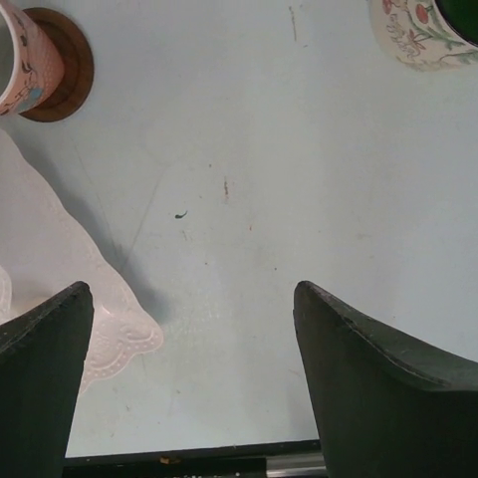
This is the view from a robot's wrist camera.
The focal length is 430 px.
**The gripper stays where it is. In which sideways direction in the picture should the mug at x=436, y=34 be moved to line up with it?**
left

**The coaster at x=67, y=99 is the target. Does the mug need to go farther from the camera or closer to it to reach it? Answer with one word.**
farther

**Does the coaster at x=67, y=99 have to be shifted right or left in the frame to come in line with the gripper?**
right

